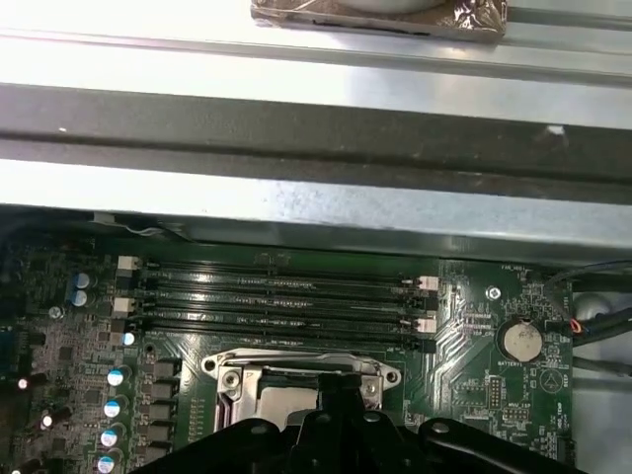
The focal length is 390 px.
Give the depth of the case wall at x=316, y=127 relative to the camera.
2.3 inches.
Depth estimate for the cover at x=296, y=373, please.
7.8 inches.
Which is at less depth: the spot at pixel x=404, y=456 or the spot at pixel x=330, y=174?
The spot at pixel x=330, y=174.
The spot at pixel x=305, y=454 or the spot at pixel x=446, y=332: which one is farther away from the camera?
The spot at pixel x=446, y=332.
